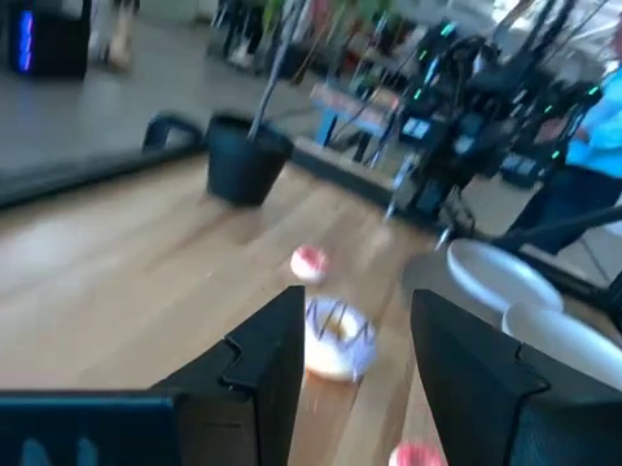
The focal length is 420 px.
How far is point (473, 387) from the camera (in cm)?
7.4
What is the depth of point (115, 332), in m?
0.336
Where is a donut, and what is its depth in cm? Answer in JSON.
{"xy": [307, 264], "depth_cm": 50.4}
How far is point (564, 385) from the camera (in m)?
0.061
